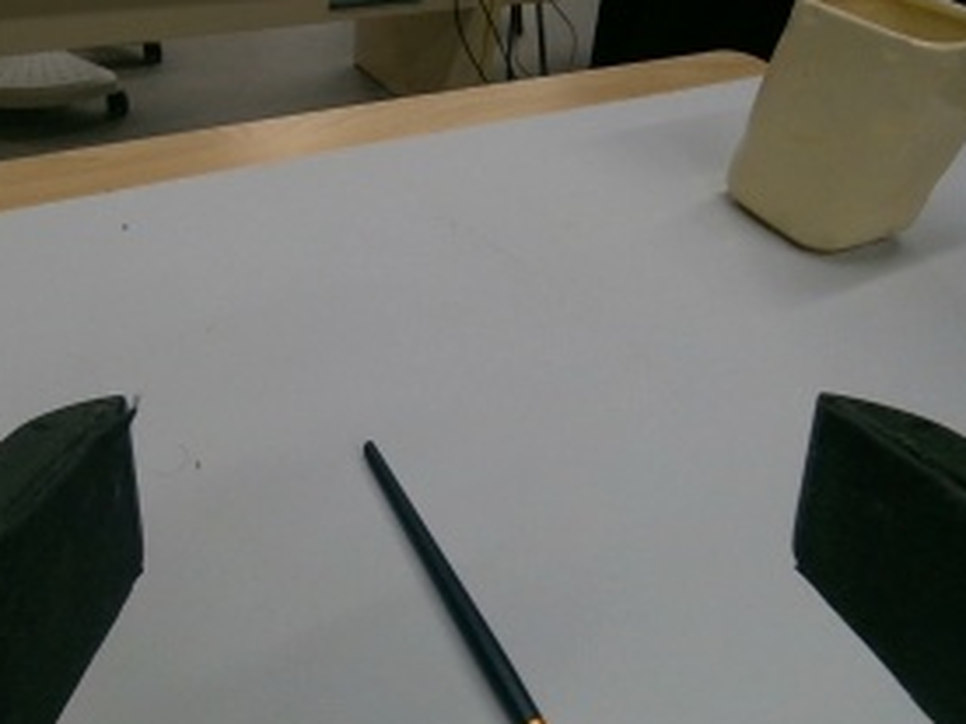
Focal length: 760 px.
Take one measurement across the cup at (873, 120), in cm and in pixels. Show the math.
Real span ≈ 10.0 cm
Edge pixels: (764, 75), (955, 155)
Apparent span = √((955 - 764)² + (155 - 75)²) = 207 px
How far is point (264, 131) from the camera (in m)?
0.50
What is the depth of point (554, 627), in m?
0.23
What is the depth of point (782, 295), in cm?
36.7
